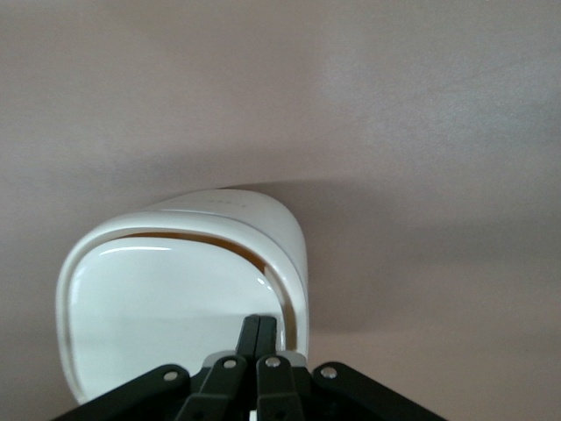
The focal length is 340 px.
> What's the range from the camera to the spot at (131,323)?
roughly 17 centimetres
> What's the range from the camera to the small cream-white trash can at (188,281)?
roughly 16 centimetres
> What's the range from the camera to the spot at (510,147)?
roughly 26 centimetres
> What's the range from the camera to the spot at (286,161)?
roughly 28 centimetres
